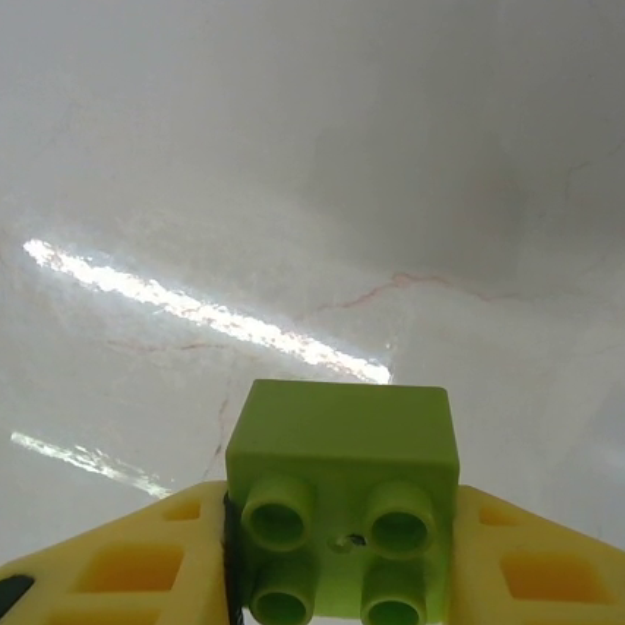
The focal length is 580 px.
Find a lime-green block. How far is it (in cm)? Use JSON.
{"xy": [343, 470], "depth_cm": 7.6}
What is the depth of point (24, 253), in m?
0.151
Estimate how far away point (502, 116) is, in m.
0.121
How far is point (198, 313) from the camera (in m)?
0.151
